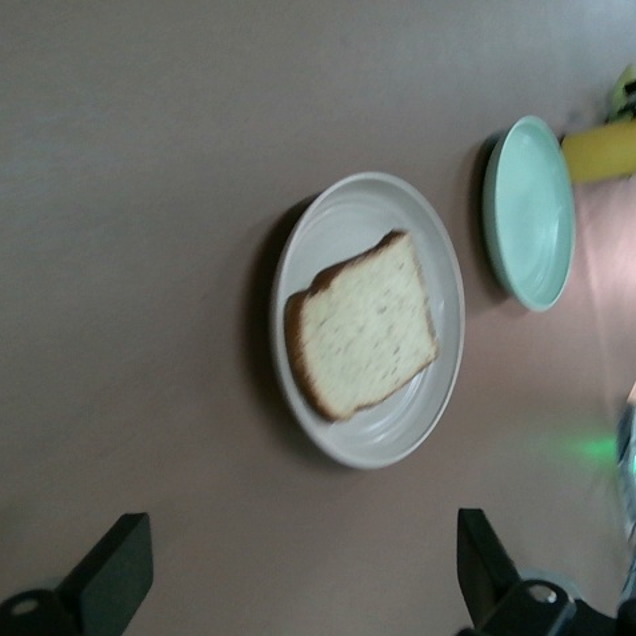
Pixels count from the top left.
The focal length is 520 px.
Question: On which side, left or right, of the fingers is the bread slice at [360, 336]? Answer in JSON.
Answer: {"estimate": "right"}

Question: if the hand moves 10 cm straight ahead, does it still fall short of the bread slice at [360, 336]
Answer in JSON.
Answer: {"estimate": true}

